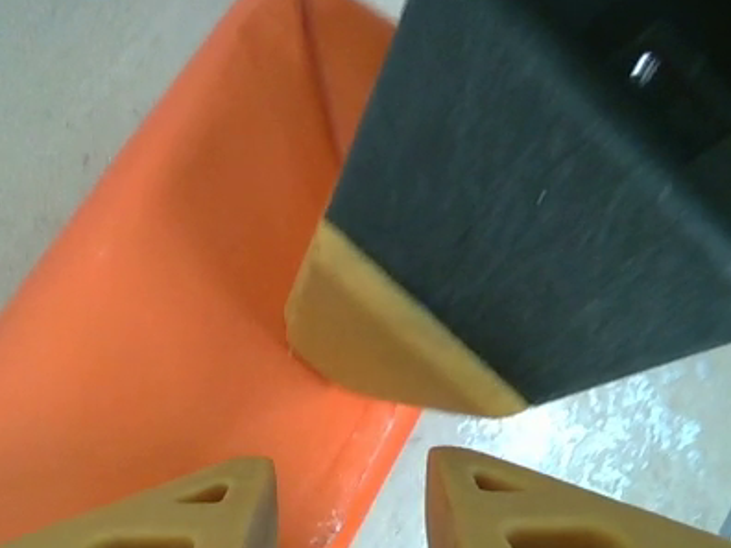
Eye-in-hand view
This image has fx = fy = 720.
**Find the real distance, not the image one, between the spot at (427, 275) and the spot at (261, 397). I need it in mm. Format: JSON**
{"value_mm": 47}

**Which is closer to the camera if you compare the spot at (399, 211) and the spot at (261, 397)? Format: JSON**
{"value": "spot at (399, 211)"}

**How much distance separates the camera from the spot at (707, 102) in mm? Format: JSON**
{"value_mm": 80}

